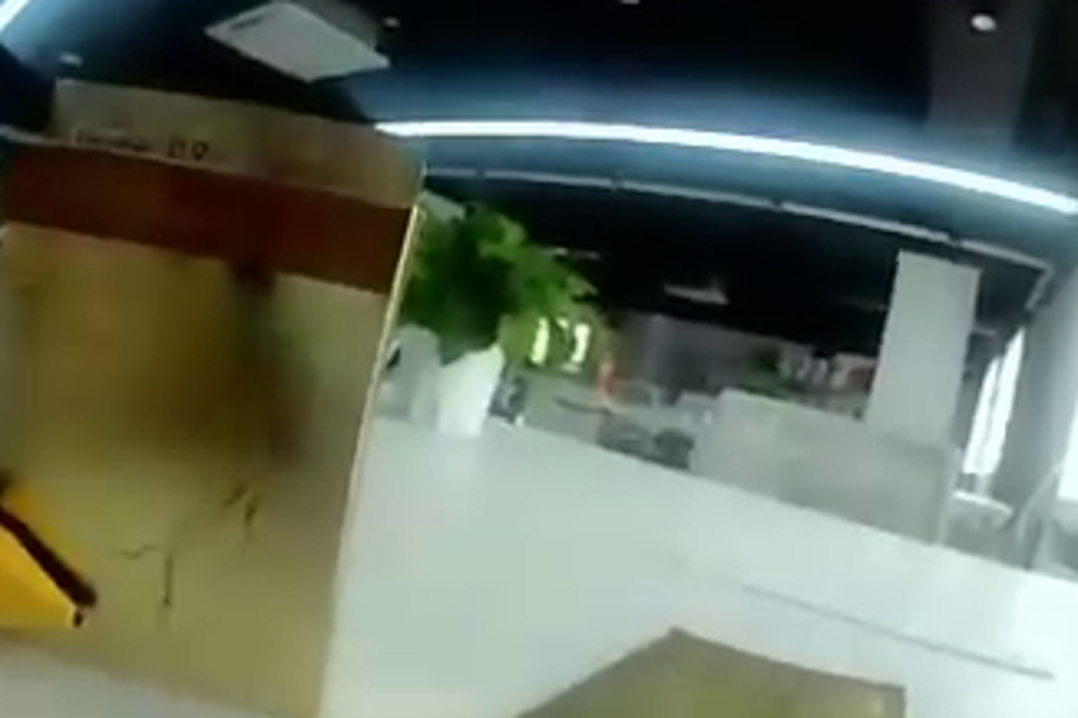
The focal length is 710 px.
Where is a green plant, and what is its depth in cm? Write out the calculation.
Location: (484, 286)
Edges: (491, 208), (498, 341)
Span in the image = √((498 − 491)² + (341 − 208)²) = 133 px
True span ≈ 17.6 cm
Depth = focal length × true span ÷ span in the image = 710 × 17.6 ÷ 133 = 94.0 cm
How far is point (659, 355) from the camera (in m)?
5.944
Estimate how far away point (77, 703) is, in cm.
14.4
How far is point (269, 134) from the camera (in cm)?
15.8
